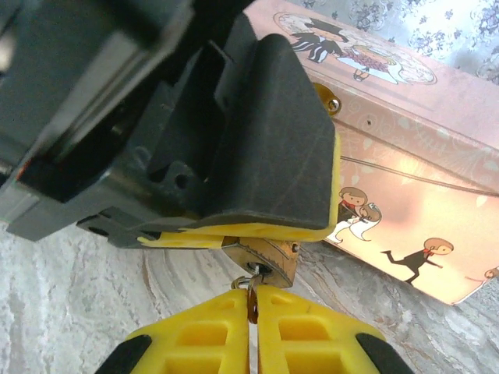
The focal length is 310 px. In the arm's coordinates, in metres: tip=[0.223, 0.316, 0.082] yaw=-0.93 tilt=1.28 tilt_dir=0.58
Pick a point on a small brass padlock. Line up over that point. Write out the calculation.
Small brass padlock: pixel (263, 257)
Going straight down, the gripper lands at: (254, 302)
Error right in the image ~ 0.000 m
Error up in the image ~ 0.009 m
Image right, in the arm's axes = (cos(yaw), sin(yaw)) = (cos(-0.93), sin(-0.93)) = (0.598, -0.802)
Image up, in the arm's axes = (-sin(yaw), cos(yaw)) = (0.802, 0.598)
Move = error right * image right + error up * image up = 0.000 * (0.598, -0.802) + 0.009 * (0.802, 0.598) = (0.007, 0.005) m
Target = tip + move = (0.223, 0.316) + (0.007, 0.005) = (0.230, 0.321) m
Length of the move = sqrt(0.007**2 + 0.005**2) = 0.009 m
Lined up already (within 0.02 m)? 0.009 < 0.02, so yes
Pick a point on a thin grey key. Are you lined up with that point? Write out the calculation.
Thin grey key: pixel (249, 290)
Going straight down, the gripper lands at: (254, 302)
Error right in the image ~ -0.003 m
Error up in the image ~ 0.000 m
Image right, in the arm's axes = (cos(yaw), sin(yaw)) = (cos(-0.93), sin(-0.93)) = (0.598, -0.802)
Image up, in the arm's axes = (-sin(yaw), cos(yaw)) = (0.802, 0.598)
Move = error right * image right + error up * image up = -0.003 * (0.598, -0.802) + 0.000 * (0.802, 0.598) = (-0.002, 0.002) m
Target = tip + move = (0.223, 0.316) + (-0.002, 0.002) = (0.221, 0.318) m
Length of the move = sqrt((-0.002)**2 + 0.002**2) = 0.003 m
Lined up (within 0.02 m)? 0.003 < 0.02, so yes
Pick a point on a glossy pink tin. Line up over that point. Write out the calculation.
Glossy pink tin: pixel (405, 226)
Going straight down, the gripper lands at: (254, 302)
Error right in the image ~ 0.083 m
Error up in the image ~ 0.056 m
Image right, in the arm's axes = (cos(yaw), sin(yaw)) = (cos(-0.93), sin(-0.93)) = (0.598, -0.802)
Image up, in the arm's axes = (-sin(yaw), cos(yaw)) = (0.802, 0.598)
Move = error right * image right + error up * image up = 0.083 * (0.598, -0.802) + 0.056 * (0.802, 0.598) = (0.095, -0.033) m
Target = tip + move = (0.223, 0.316) + (0.095, -0.033) = (0.318, 0.283) m
Length of the move = sqrt(0.095**2 + (-0.033)**2) = 0.101 m
Lined up already (within 0.02 m)? 0.101 >= 0.02, so no
